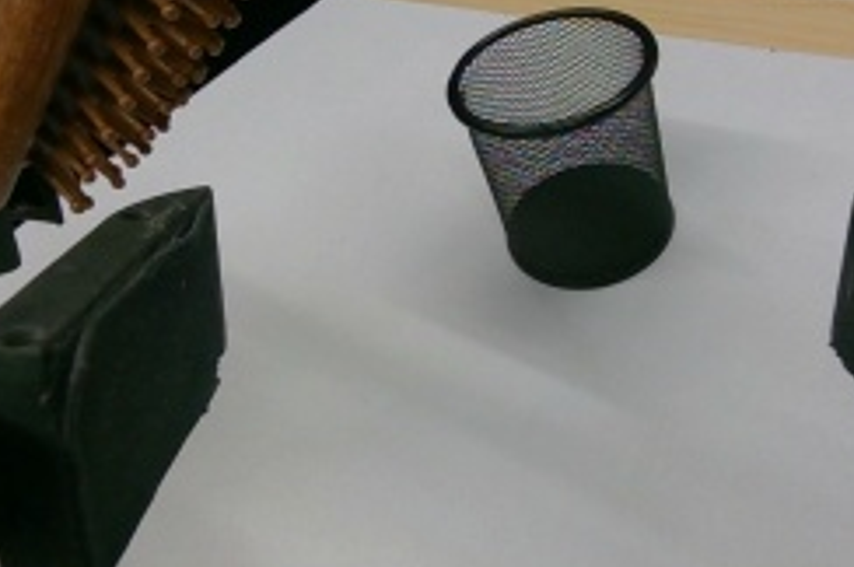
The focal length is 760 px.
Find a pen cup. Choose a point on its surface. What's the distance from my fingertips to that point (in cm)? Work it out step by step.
Where the fingertips would meet: pixel (521, 221), depth ≈ 11.2 cm
Pen cup: pixel (551, 82), depth ≈ 35.6 cm
Forward = object depth - fingertip depth = 35.6 - 11.2 = 24.4 cm
Right of the fingertips ≈ 3.3 cm
Down from the fingertips ≈ -5.1 cm
Total distance = √(forward² + right² + down²) = √(24.4² + 3.3² + (-5.1)²) = 25.1 cm
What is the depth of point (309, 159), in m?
0.50
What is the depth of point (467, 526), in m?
0.28
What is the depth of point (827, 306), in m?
0.31
